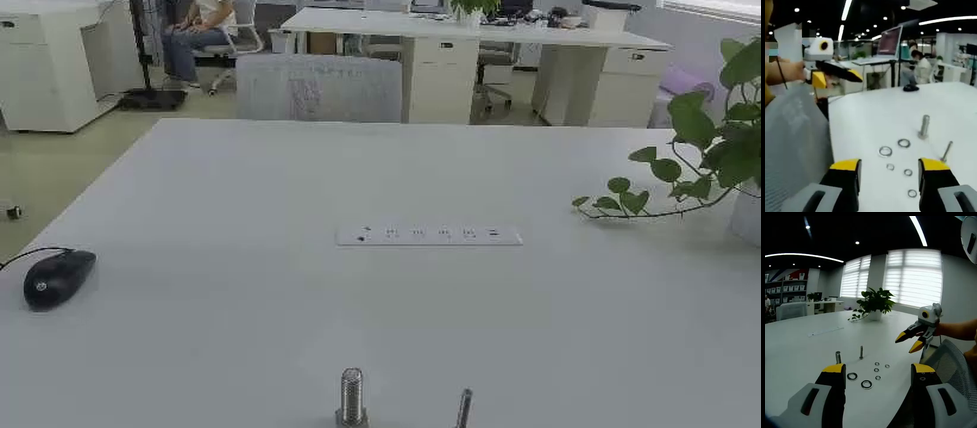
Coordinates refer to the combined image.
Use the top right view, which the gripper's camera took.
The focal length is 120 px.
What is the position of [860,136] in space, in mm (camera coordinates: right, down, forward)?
(-30, 84, 332)

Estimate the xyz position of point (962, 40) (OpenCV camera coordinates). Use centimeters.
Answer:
(286.9, -214.2, 259.2)

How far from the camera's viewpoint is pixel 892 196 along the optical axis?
0.169 metres

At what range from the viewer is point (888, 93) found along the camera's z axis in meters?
0.621

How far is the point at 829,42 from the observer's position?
11.02 inches

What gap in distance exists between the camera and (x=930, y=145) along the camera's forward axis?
0.276 meters

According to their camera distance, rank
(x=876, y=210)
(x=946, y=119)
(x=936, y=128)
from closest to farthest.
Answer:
(x=876, y=210)
(x=936, y=128)
(x=946, y=119)

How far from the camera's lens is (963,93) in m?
0.615

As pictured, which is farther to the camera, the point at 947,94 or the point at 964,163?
the point at 947,94

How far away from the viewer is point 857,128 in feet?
1.191

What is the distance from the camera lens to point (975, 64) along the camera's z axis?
6.283ft

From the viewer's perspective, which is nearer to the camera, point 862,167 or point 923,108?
point 862,167

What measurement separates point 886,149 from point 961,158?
0.197 metres

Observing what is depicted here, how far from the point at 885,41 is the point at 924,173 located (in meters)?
0.973

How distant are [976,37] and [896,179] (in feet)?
13.928

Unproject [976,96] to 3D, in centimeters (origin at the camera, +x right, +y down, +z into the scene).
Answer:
(69.0, -6.6, 57.2)

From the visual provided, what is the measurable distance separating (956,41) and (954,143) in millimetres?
4299

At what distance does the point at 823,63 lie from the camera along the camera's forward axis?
0.293 m

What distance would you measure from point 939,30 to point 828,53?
15.399 ft

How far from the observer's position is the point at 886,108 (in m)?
0.470

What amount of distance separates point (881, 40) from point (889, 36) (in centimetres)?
14.0

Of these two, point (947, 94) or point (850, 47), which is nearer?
point (947, 94)

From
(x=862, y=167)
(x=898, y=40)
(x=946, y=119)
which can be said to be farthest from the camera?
(x=898, y=40)
